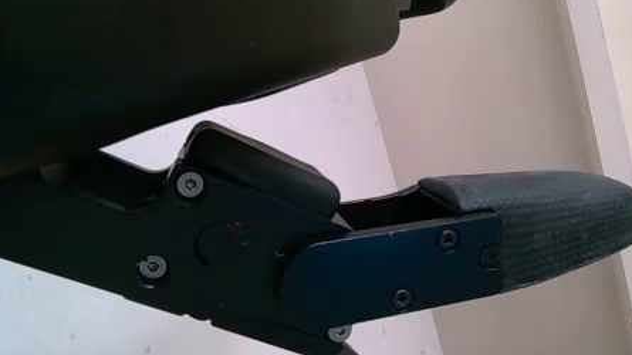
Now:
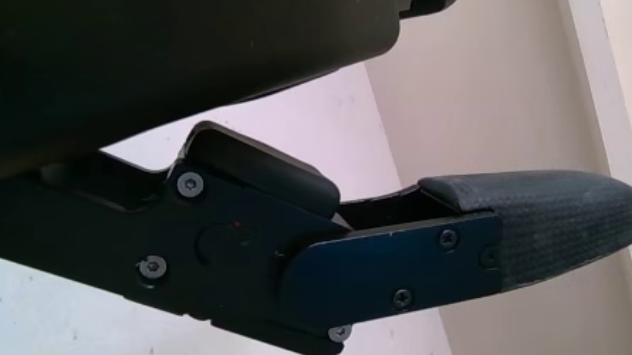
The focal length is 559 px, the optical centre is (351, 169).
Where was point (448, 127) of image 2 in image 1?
[444, 126]
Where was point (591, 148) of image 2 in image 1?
[585, 151]
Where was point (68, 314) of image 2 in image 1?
[66, 313]
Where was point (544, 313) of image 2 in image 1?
[535, 313]
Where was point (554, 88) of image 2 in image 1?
[550, 91]
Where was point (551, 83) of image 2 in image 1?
[548, 85]
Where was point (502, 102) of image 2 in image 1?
[498, 103]
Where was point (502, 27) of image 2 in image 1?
[500, 28]
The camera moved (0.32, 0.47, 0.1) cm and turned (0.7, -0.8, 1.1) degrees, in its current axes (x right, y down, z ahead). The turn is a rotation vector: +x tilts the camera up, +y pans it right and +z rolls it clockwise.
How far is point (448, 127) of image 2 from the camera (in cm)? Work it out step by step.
In image 1: (444, 126)
Lens distortion: small
Without the rotation = (444, 126) rotated by (-0.7, 0.8, -1.1) degrees = (451, 131)
Shift in y = 131 - 127 = 4 px, too small to triangulate
Depth by eye: about 61.4 cm
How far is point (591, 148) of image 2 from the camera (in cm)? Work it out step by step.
In image 1: (585, 151)
Lens distortion: small
Without the rotation = (585, 151) rotated by (-0.7, 0.8, -1.1) degrees = (594, 153)
Shift in y = 153 - 148 = 5 px, too small to triangulate
Depth by eye: about 57.0 cm
